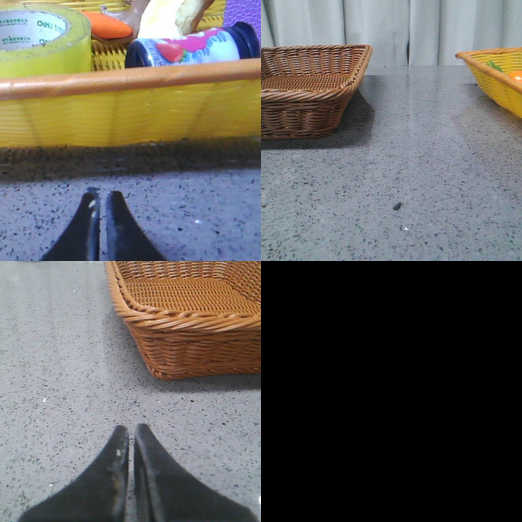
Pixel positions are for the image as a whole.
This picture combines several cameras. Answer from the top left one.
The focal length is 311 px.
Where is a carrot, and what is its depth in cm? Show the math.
Position in the image: (106, 26)
Endpoints: (101, 38), (109, 16)
Span in pixels = sqrt((109 - 101)^2 + (38 - 16)^2) = 23 px
Physical span ≈ 2.4 cm
Depth = focal length * physical span / span in pixels = 311 * 2.4 / 23 = 32.5 cm
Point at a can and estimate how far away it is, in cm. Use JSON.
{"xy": [192, 43], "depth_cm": 20.1}
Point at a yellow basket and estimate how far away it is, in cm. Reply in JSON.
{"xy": [83, 117], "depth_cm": 15.3}
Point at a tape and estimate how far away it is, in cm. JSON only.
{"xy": [6, 40], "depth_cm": 26.1}
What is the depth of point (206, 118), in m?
0.164
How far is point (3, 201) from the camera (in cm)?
16.9
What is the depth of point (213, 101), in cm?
14.8
